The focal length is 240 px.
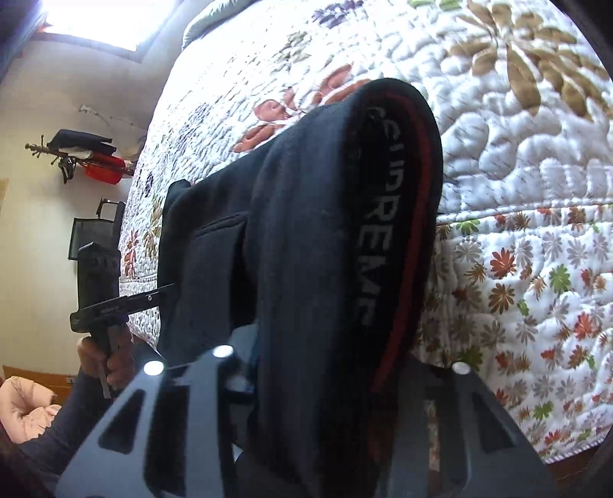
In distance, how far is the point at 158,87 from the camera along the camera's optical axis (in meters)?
1.66

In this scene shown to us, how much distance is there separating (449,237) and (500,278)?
0.03 m

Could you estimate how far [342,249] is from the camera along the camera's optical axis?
0.07m

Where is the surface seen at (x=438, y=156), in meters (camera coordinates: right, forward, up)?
(0.056, 0.084, 0.041)

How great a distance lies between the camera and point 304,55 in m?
0.17

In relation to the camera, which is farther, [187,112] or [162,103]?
[162,103]

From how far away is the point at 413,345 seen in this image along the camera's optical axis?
10.3 cm

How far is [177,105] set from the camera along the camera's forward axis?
2.114 feet

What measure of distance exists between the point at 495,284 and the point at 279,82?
0.814ft

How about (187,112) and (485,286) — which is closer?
(485,286)

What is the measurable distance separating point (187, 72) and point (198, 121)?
0.75 metres

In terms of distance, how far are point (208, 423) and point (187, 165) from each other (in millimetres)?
392

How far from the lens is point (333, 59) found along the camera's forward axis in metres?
0.15

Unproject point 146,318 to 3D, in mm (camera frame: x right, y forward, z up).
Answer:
(-365, 424, -153)

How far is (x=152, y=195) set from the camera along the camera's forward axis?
49.8 centimetres

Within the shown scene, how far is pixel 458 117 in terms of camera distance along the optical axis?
0.09m
